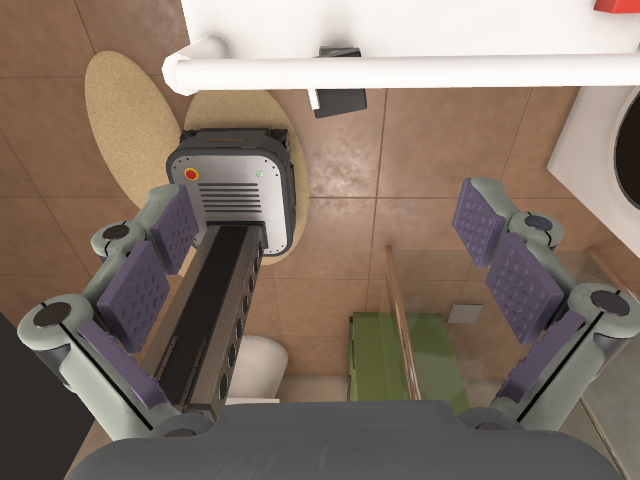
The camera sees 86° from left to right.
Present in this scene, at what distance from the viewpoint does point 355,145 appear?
1.339 m

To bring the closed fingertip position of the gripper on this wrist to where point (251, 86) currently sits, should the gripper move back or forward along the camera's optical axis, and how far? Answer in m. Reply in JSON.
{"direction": "forward", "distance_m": 0.100}

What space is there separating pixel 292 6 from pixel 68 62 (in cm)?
131.0

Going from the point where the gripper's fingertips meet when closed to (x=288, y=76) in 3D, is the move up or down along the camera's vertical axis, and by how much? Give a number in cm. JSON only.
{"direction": "up", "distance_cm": 9.6}

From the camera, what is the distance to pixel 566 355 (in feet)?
0.237

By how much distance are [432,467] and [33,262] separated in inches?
91.80

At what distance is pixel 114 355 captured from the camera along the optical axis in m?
0.074

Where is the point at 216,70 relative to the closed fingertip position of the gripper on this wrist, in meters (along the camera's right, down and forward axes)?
(-0.072, -0.101, 0.094)

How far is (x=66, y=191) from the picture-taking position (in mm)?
1521

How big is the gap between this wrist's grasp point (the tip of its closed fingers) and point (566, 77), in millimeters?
206

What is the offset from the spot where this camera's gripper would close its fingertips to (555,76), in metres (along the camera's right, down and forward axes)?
(0.154, -0.093, 0.087)

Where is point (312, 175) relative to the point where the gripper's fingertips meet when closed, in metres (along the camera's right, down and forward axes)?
(-0.033, -0.254, 1.288)

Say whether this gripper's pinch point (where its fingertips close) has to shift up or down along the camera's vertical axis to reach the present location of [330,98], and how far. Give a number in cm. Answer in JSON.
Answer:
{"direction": "up", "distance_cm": 9.0}

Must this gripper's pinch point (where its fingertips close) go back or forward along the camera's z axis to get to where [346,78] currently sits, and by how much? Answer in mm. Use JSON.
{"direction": "forward", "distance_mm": 93}

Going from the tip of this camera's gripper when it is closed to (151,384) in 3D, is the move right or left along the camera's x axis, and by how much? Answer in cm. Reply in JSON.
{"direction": "left", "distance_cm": 3.6}

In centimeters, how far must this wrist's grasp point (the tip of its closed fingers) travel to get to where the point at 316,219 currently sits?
142.9

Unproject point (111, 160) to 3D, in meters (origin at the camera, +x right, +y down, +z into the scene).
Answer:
(-0.859, -0.327, 1.412)

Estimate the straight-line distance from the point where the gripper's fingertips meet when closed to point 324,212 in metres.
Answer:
1.406

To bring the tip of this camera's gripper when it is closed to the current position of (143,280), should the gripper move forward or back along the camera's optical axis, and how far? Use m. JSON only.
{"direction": "back", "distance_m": 0.038}

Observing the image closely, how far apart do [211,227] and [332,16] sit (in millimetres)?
1073
